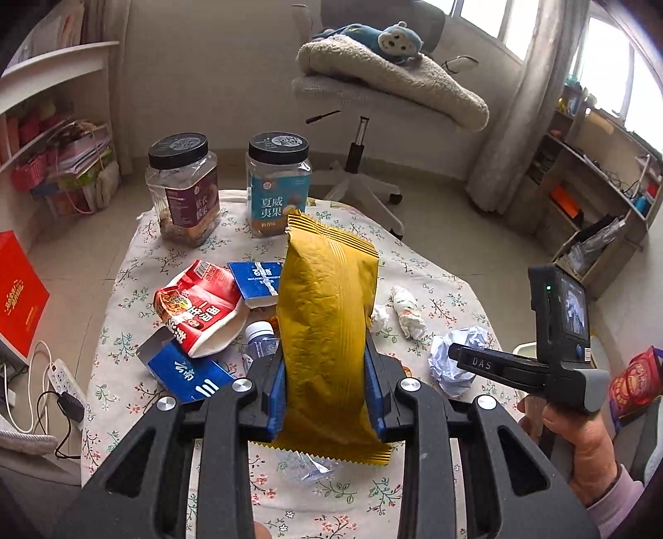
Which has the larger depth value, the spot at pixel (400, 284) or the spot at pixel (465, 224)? The spot at pixel (465, 224)
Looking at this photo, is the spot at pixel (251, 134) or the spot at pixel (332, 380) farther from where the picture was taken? The spot at pixel (251, 134)
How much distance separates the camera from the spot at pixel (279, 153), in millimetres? Roughly 326 mm
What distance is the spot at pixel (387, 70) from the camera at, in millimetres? Roughly 463 mm
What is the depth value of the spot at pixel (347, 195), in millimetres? Roughly 1040 mm
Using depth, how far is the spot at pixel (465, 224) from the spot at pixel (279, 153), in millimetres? Roughly 1187 mm
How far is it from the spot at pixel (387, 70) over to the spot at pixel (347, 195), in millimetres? Roughly 602 mm
